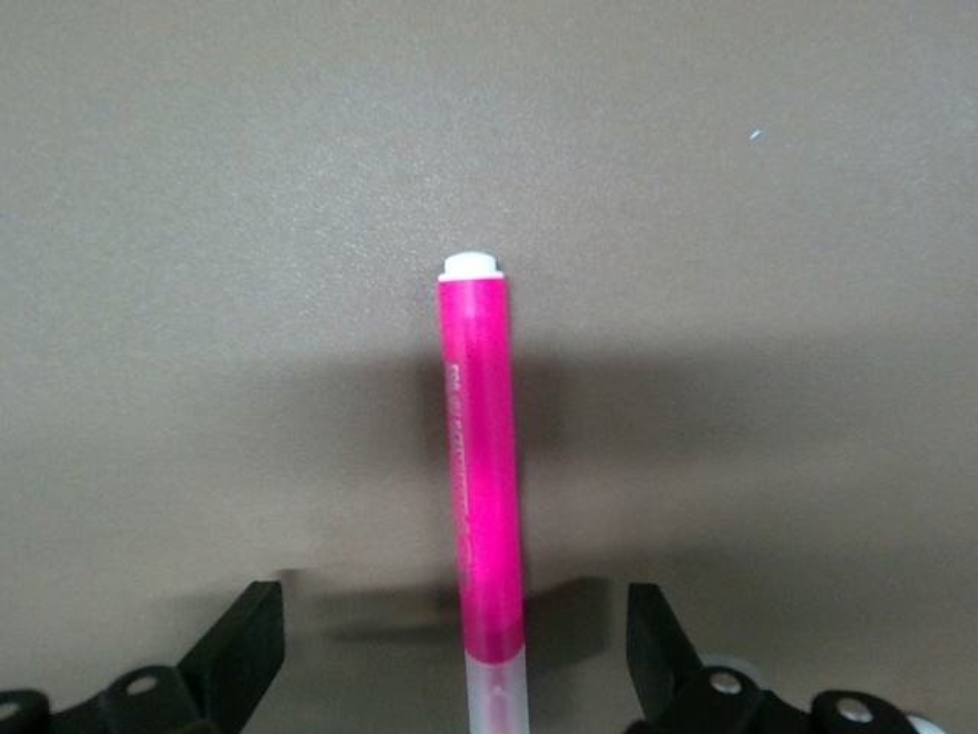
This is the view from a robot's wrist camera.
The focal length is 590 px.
move needed by the fingertips to reach the marker at column 486, row 476, gripper frame
0.3 inches to the right, 1.6 inches up, 1.0 inches back
